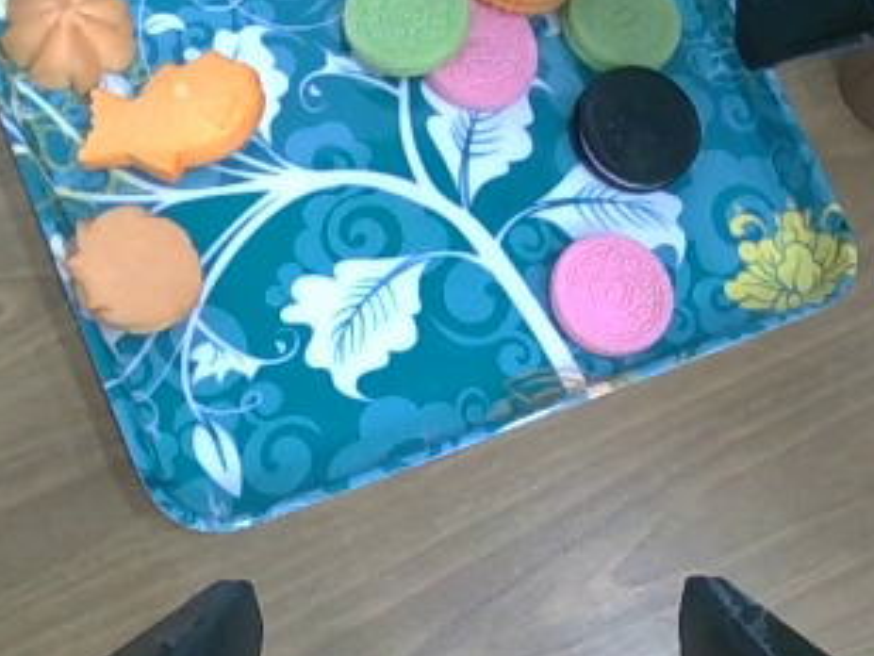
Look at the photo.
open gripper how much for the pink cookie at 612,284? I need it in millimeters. 43 millimeters.
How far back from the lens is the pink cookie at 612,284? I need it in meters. 0.383 meters.
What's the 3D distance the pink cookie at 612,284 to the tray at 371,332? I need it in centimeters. 8.5 centimeters.
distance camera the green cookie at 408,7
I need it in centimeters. 38.0 centimeters.
